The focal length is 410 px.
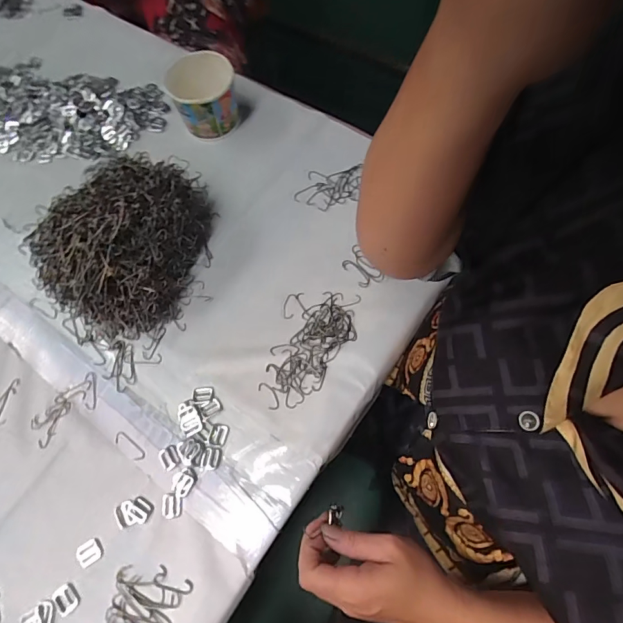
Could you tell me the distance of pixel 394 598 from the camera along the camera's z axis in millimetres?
306

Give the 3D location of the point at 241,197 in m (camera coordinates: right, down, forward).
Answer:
(-0.092, -0.150, 0.545)

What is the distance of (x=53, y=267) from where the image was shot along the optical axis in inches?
17.51

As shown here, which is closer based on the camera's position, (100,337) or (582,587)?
(582,587)

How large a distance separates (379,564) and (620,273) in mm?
264

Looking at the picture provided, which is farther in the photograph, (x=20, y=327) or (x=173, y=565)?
(x=20, y=327)

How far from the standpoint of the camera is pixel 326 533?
0.340 meters

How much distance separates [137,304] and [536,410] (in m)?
0.393

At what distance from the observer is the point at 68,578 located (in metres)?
0.393

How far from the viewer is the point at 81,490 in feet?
1.387

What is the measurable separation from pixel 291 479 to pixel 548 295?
0.975 feet

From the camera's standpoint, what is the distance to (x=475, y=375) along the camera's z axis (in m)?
0.298

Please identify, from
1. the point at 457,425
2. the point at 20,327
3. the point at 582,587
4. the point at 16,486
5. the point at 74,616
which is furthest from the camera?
the point at 20,327

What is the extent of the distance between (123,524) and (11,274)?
1.111ft

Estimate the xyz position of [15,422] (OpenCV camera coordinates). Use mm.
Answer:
(-323, 121, 452)

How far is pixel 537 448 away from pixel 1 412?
1.728 feet

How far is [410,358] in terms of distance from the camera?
45.5 cm

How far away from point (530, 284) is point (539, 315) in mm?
21

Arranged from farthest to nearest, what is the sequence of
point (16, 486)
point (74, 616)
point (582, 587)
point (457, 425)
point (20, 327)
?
point (20, 327) > point (16, 486) > point (74, 616) > point (457, 425) > point (582, 587)

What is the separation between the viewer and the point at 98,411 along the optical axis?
0.451m

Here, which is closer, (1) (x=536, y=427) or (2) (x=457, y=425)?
(1) (x=536, y=427)

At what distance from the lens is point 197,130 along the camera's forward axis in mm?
576

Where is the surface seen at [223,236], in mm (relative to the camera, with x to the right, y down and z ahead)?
(-114, -96, 532)
